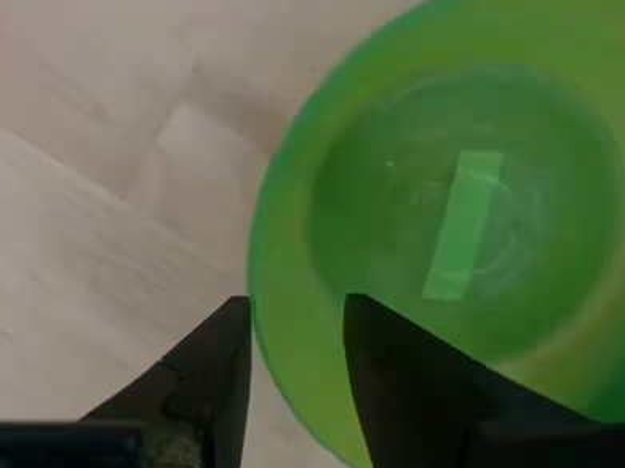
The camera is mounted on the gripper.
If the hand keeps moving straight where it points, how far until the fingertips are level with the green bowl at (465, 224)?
4 centimeters.

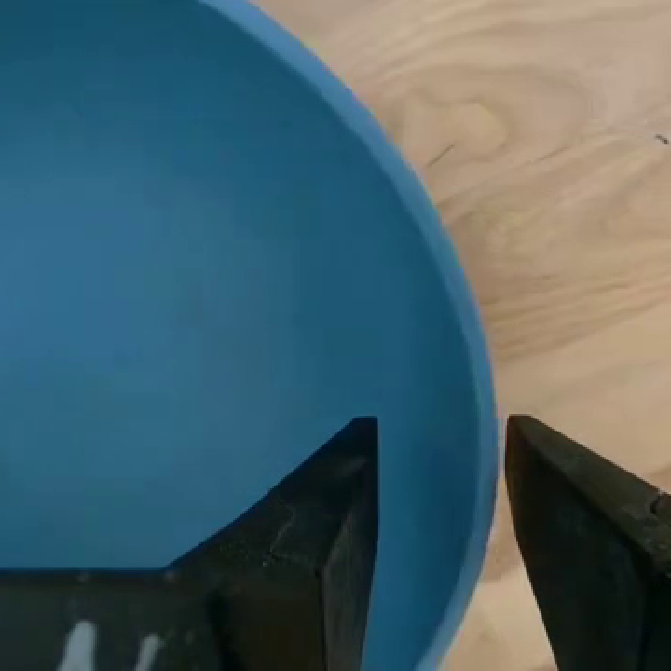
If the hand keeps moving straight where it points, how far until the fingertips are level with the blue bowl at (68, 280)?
4 centimeters.

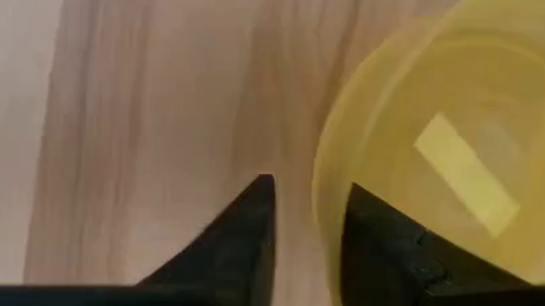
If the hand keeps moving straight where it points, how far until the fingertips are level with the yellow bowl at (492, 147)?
3 centimeters.

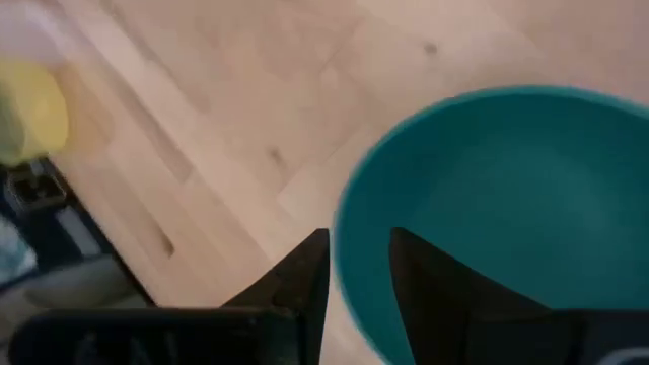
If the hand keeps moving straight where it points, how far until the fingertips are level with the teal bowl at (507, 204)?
7 centimeters.

